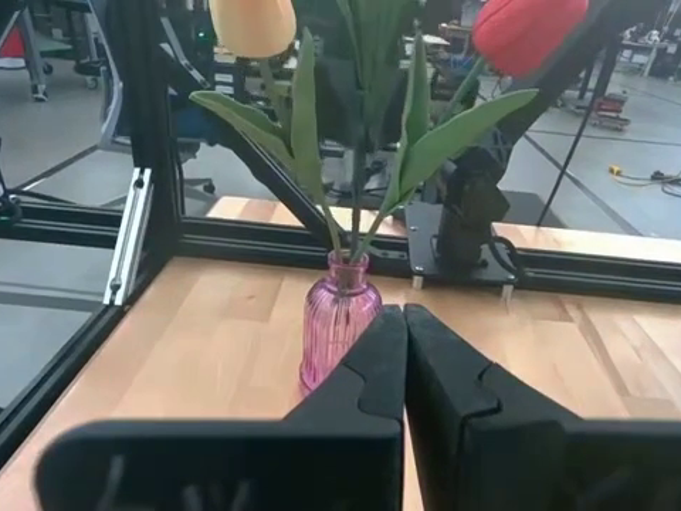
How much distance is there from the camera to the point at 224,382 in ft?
1.281

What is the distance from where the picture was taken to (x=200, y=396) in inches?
14.77

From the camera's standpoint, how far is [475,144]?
1.548 ft

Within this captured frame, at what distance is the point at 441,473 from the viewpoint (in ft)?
0.233

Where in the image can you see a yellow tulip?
[253,22]

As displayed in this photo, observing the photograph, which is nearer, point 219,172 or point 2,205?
point 2,205

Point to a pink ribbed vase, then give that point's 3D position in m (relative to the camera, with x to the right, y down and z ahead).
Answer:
(338,320), at (-0.001, 0.045, 0.321)

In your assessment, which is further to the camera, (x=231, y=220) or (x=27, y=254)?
(x=27, y=254)

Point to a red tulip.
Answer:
(529, 30)

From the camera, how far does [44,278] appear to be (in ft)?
6.104

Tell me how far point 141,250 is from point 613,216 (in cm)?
298.8

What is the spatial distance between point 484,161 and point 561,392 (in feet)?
0.783

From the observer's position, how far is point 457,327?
47.5 cm

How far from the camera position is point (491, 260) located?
543 millimetres

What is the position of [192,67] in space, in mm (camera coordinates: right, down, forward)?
(-151, -192, 471)

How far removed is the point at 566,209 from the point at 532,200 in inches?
8.31

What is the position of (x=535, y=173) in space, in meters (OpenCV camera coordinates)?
(1.458, -0.609, 3.358)

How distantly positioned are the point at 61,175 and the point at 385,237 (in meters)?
2.821

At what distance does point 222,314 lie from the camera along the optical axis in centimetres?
47.0

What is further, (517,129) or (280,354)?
(517,129)
